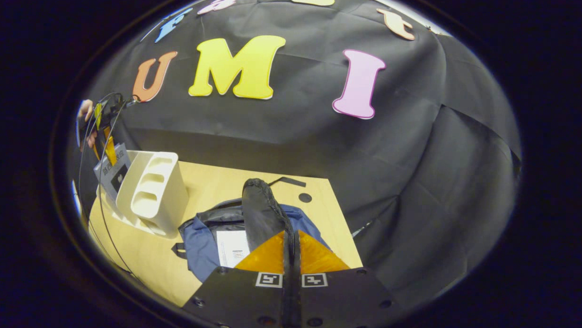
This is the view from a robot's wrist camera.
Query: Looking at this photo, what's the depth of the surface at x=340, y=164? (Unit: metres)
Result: 0.670 metres
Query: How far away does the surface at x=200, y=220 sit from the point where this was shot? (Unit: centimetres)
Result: 36.2 centimetres
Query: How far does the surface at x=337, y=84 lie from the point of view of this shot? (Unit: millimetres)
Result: 475 millimetres
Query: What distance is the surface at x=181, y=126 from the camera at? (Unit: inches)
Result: 21.6 inches
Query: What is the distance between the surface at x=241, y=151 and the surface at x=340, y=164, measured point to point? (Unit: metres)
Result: 0.435 metres
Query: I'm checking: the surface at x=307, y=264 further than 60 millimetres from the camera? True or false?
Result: true
